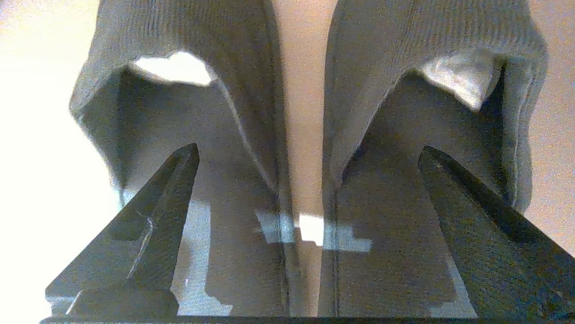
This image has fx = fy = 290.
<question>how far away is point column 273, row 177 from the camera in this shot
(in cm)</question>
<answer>Roughly 14.7 centimeters.</answer>
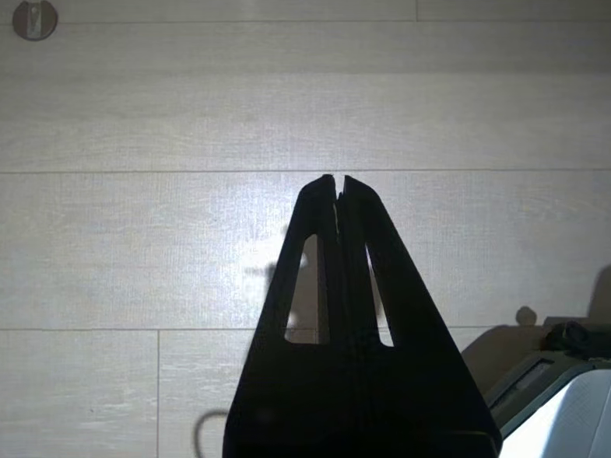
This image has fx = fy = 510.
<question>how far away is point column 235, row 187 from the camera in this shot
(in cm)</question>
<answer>Roughly 64.1 centimeters.</answer>
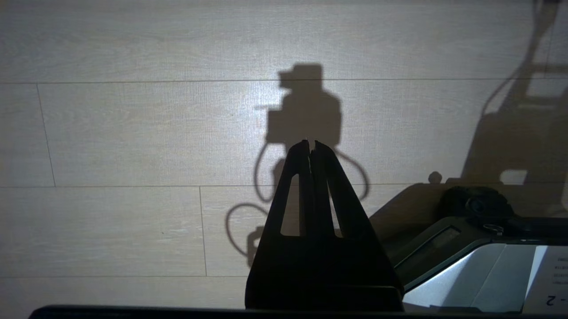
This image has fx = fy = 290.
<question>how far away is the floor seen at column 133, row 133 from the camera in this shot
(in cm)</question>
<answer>Roughly 54.0 centimeters.</answer>
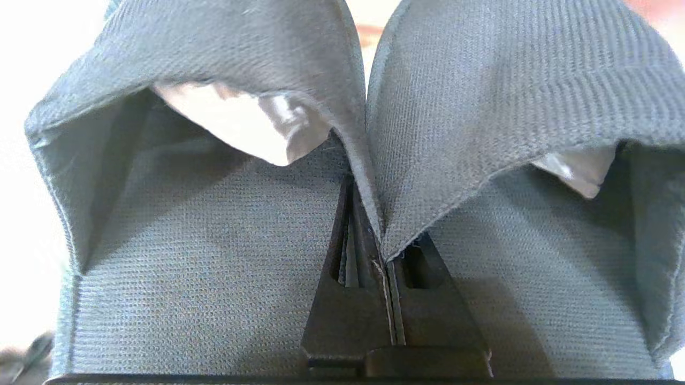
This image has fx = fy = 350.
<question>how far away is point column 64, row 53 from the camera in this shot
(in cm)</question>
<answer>Roughly 52.3 centimeters.</answer>
